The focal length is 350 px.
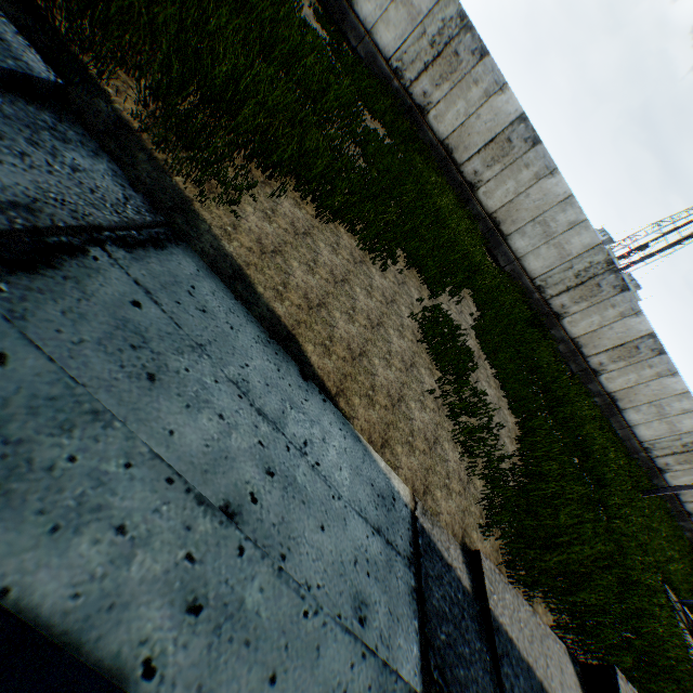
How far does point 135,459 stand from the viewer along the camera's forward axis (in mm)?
2092

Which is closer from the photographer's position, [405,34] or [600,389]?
[405,34]

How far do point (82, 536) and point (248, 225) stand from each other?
4.06 metres

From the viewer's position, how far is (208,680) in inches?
74.3

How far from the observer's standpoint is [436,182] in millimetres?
13359

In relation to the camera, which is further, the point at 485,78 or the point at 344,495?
the point at 485,78

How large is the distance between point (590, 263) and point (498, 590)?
1486cm

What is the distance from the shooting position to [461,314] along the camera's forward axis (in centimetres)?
972

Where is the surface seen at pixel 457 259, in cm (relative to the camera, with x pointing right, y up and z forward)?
(351, 276, 1095)

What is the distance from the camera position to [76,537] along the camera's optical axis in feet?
5.78

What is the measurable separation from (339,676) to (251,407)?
2.06 metres

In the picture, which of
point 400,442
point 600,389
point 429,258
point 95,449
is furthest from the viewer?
point 600,389

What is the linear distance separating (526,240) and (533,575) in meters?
13.7

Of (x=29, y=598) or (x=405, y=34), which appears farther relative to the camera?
(x=405, y=34)

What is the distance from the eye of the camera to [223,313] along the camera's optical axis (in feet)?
12.2

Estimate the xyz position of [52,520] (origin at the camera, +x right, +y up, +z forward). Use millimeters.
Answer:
(-1467, -867, 1729)

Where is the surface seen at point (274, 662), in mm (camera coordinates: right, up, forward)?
(-446, -1957, 2148)

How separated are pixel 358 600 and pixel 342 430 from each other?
1.80 meters

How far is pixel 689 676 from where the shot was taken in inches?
332

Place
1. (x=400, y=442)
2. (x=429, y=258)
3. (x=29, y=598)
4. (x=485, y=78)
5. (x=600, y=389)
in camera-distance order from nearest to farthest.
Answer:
(x=29, y=598)
(x=400, y=442)
(x=429, y=258)
(x=485, y=78)
(x=600, y=389)

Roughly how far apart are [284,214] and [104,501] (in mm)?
4749

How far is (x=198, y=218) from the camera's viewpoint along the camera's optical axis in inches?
167

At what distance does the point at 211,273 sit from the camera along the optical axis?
157 inches
